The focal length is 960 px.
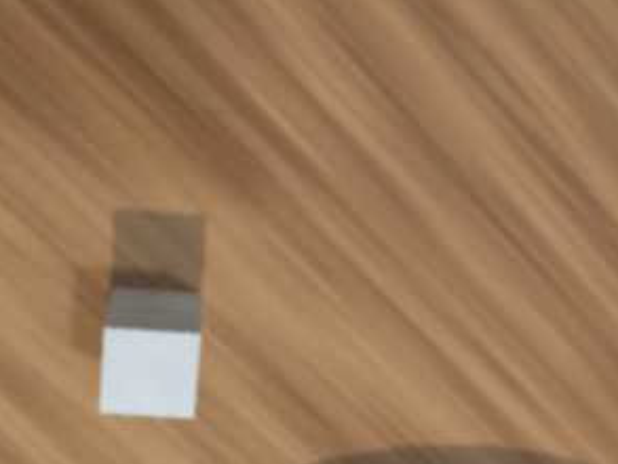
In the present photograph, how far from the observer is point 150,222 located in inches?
9.52

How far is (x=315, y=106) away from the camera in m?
0.23

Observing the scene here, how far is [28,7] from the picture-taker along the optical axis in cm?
21.9

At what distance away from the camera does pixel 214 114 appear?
233mm

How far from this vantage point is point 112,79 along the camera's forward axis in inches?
8.95

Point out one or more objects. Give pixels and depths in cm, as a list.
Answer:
- cube [150,353]: 23.0 cm
